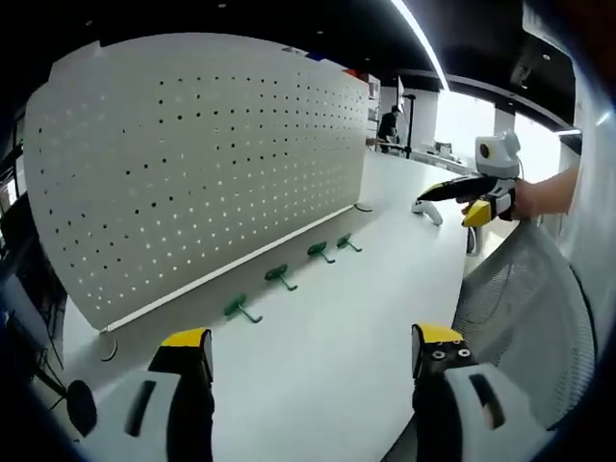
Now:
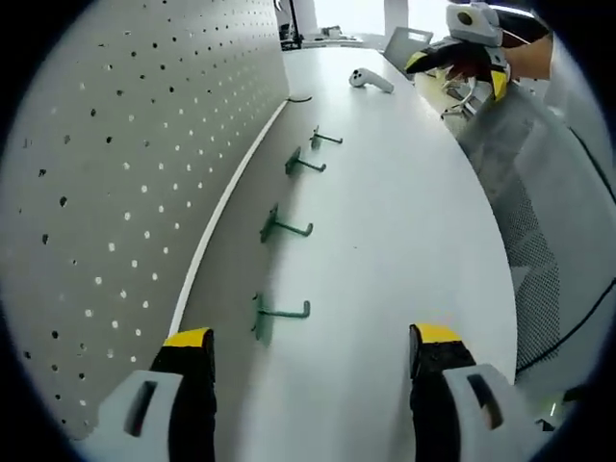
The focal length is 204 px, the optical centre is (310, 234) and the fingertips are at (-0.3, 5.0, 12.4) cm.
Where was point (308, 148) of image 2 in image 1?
[334, 246]
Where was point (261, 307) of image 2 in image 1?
[240, 304]
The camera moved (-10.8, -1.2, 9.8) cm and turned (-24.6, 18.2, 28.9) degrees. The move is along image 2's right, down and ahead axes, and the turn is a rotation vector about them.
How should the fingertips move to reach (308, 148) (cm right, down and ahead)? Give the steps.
In image 1: (334, 246)
Lens distortion: small
Corrected for the turn = (334, 246) rotated by (24.6, -18.2, -28.9) degrees = (249, 160)
Disparity in x = 249 - 308 = -59 px
Pixels from centre = 249 - 310 = -61 px
Depth = (focal length · move right - pixels from centre · move ahead) / disparity = (204 · (-10.8) - (-61) · 9.8) / (-59) = (-2203.2 - (-597.8)) / (-59) = -1605.4 / (-59) = 27.2 cm
Right of the camera ≈ -0.3 cm
Down from the camera ≈ -12.2 cm
From the fingertips = (right, down, depth) - fingertips = (-0.3, -12.2, 27.2) - (-0.3, 5.0, 12.4) = (0.0, -17.2, 14.8) cm
Between the fingers? no
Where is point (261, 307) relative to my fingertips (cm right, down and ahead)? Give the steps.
In image 1: (240, 304)
Lens distortion: small
Corrected for the turn = (240, 304) rotated by (24.6, -18.2, -28.9) degrees = (195, 263)
Disparity in x = 195 - 261 = -66 px
Pixels from centre = 195 - 310 = -115 px
Depth = (focal length · move right - pixels from centre · move ahead) / disparity = (204 · (-10.8) - (-115) · 9.8) / (-66) = (-2203.2 - (-1127)) / (-66) = -1076.2 / (-66) = 16.3 cm
Right of the camera ≈ -4.1 cm
Down from the camera ≈ 6.2 cm
From the fingertips = (right, down, depth) - fingertips = (-4.1, 6.2, 16.3) - (-0.3, 5.0, 12.4) = (-3.8, 1.2, 3.9) cm
Between the fingers? no
